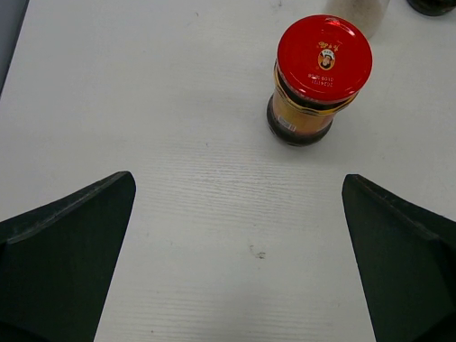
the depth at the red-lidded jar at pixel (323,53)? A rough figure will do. 23 cm.
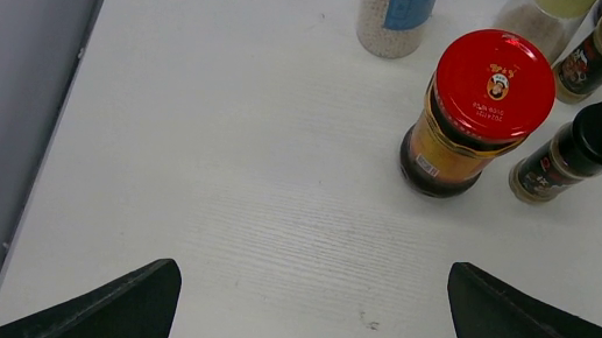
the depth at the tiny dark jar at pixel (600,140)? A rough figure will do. 27 cm.
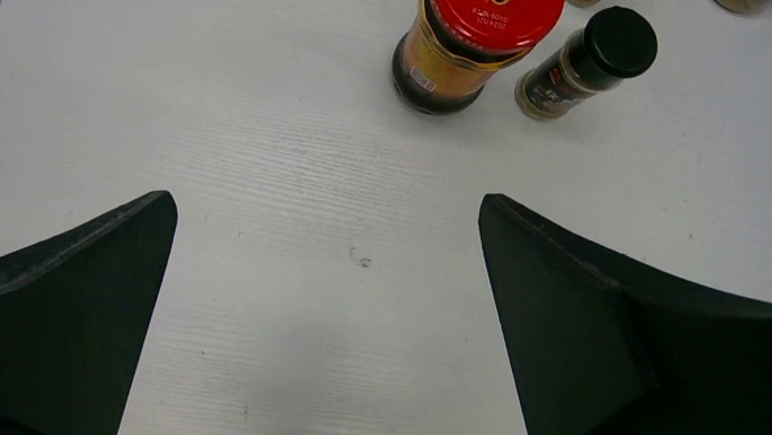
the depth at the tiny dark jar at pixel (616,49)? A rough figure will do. 27 cm.
